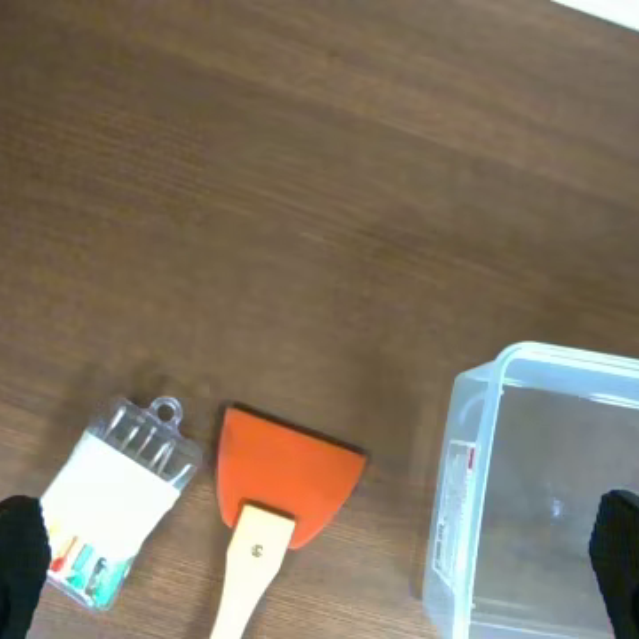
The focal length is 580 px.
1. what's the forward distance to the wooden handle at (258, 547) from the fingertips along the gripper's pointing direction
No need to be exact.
The wooden handle at (258, 547): 0.19 metres.
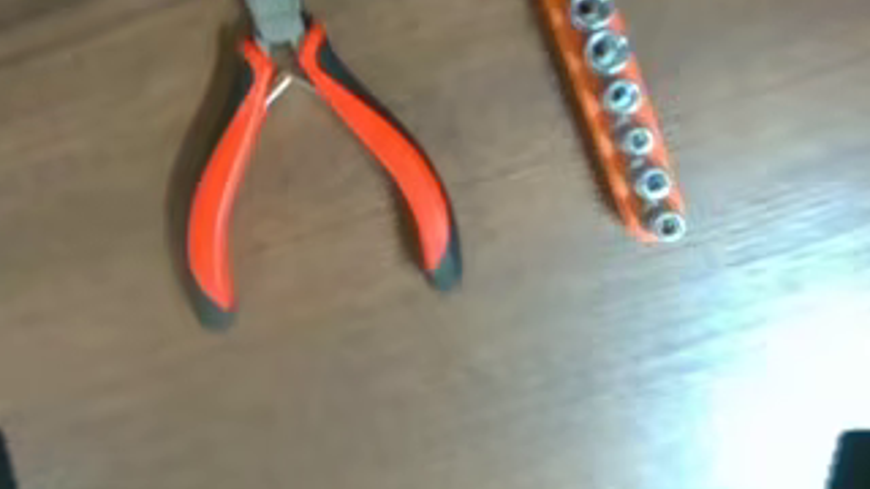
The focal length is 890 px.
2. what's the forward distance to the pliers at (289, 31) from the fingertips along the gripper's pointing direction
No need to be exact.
The pliers at (289, 31): 0.16 metres.
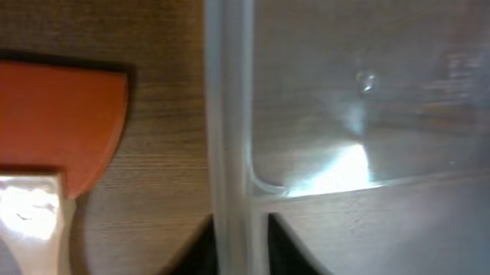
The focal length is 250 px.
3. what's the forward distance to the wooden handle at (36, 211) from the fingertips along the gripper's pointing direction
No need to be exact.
The wooden handle at (36, 211): 0.03 metres.
